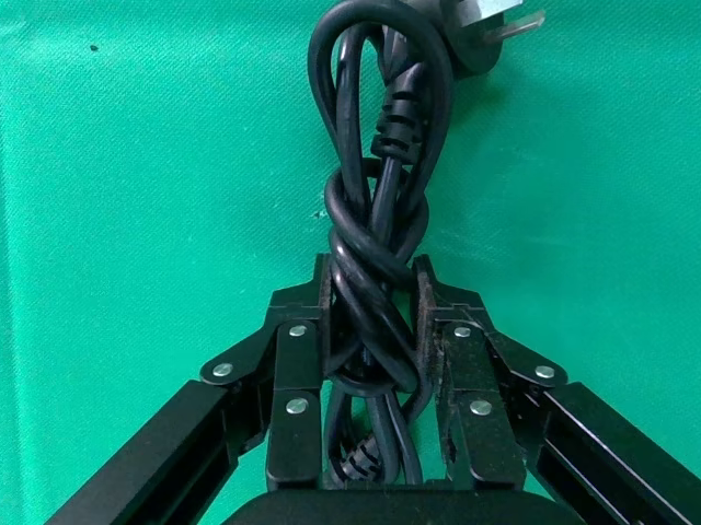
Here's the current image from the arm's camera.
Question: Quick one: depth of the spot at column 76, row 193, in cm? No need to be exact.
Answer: Around 20 cm.

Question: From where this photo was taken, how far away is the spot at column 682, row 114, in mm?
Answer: That's 160 mm.

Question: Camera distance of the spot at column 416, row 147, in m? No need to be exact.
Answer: Close to 0.14 m.

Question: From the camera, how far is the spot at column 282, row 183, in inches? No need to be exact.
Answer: 7 in or so.

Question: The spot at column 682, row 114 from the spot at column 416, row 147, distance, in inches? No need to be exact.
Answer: Roughly 4 in in a straight line.

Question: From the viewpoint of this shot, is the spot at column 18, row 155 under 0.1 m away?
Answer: No

